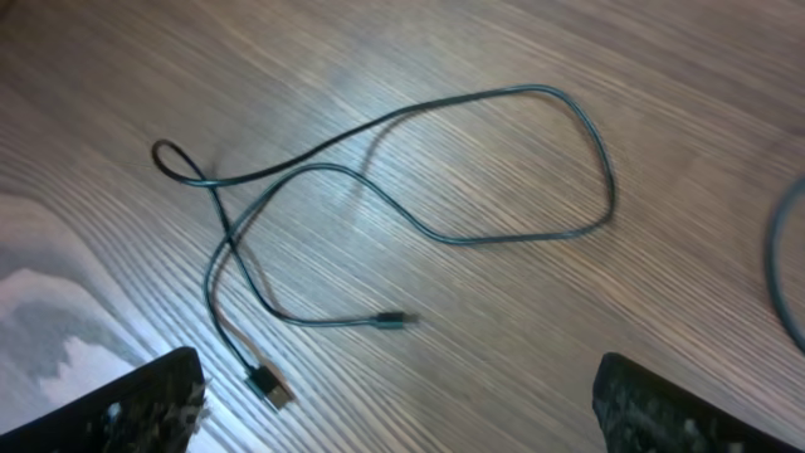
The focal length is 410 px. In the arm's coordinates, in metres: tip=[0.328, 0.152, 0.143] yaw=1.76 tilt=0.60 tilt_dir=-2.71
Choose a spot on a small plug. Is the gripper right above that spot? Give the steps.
Small plug: at (264, 383)
Spot straight below the gripper: (441, 315)
Offset right in the picture ≈ -0.109 m
Offset up in the picture ≈ -0.044 m
Picture right, in the arm's axes = (cos(yaw), sin(yaw)) = (cos(1.76), sin(1.76)) = (-0.188, 0.982)
Picture up, in the arm's axes = (-sin(yaw), cos(yaw)) = (-0.982, -0.188)
Move = offset right × picture right + offset up × picture up = -0.109 × (-0.188, 0.982) + (-0.044) × (-0.982, -0.188) = (0.064, -0.099) m
New position = tip + move = (0.328, 0.152) + (0.064, -0.099) = (0.392, 0.053) m
Distance to move = √(0.064² + (-0.099)²) = 0.118 m
Lined up (within 0.02 m)? 0.118 ≥ 0.02, so no
